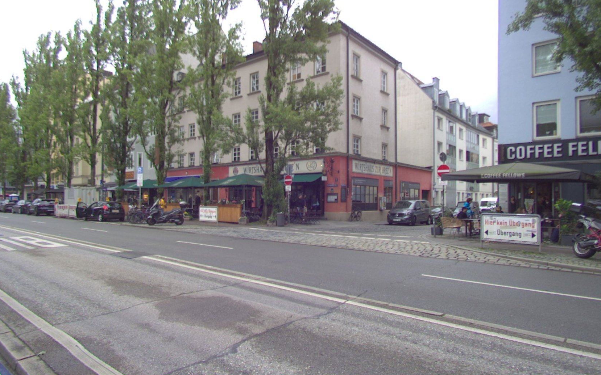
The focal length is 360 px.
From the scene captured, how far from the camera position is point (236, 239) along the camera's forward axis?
576 inches

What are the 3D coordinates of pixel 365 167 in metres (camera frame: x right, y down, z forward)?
(5.02, -1.52, 28.50)

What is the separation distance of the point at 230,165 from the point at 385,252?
2414 cm

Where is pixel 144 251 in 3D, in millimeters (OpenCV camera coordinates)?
(-4459, 1766, 10115)

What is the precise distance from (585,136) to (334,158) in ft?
45.0

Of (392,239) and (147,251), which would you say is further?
(392,239)

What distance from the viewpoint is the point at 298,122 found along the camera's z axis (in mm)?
17832

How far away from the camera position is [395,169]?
3293 centimetres

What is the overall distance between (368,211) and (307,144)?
9309 mm

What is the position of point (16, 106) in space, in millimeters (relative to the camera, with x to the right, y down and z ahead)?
(-45872, -12653, 56073)

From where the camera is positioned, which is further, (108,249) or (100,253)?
(108,249)

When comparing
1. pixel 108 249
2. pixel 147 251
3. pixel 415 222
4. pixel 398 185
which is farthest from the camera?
pixel 398 185

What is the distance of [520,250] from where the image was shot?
10.7 m

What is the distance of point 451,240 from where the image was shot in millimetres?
13615

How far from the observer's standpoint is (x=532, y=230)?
10230mm

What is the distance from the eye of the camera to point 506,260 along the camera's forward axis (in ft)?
31.7

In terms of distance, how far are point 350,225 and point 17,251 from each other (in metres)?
18.7

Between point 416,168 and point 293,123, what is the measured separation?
22.4m

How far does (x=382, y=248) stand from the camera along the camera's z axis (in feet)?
37.7

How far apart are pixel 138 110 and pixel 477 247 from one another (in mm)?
26232

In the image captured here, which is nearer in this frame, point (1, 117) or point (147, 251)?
point (147, 251)

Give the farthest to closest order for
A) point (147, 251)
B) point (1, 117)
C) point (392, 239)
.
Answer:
point (1, 117), point (392, 239), point (147, 251)

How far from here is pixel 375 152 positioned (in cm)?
2984
